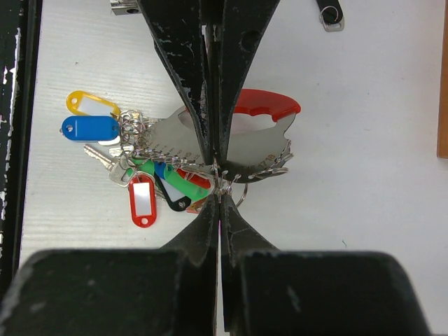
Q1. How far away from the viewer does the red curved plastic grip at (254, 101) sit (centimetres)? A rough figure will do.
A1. Close to 20 centimetres.

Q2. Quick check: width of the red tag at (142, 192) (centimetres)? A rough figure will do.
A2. 2 centimetres

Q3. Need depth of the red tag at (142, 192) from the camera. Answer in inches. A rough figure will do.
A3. I'd say 10 inches.

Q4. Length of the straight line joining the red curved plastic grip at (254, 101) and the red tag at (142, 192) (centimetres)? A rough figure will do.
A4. About 13 centimetres apart.

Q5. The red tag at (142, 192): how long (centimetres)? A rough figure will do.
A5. Approximately 5 centimetres.

